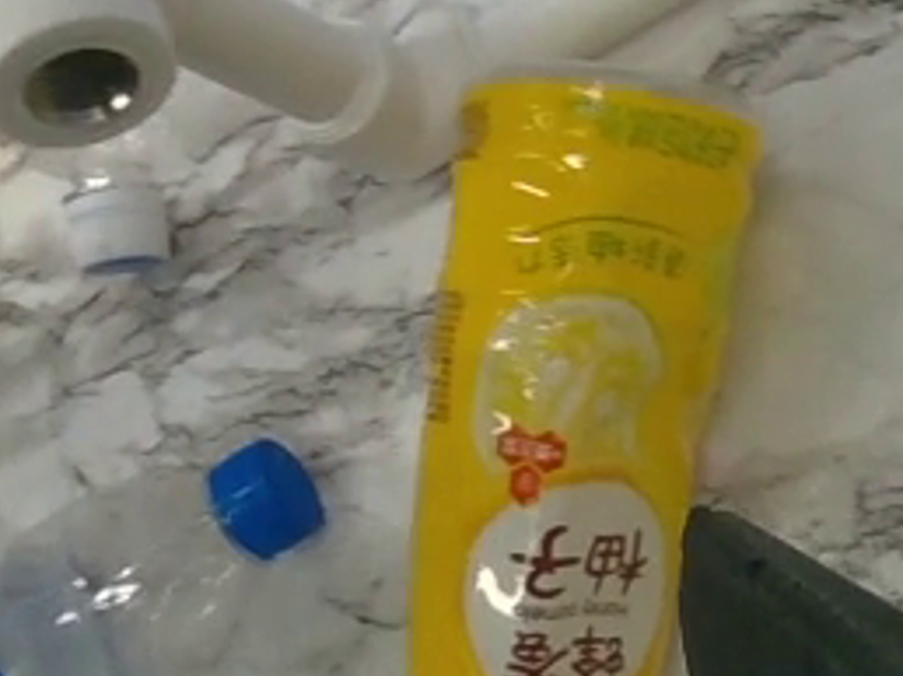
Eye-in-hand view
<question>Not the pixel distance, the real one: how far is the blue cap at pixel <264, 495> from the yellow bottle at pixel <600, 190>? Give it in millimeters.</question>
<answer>about 136 millimeters</answer>
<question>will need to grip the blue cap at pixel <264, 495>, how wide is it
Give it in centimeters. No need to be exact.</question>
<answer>about 3 centimeters</answer>
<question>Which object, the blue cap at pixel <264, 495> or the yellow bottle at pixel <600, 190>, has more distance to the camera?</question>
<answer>the blue cap</answer>
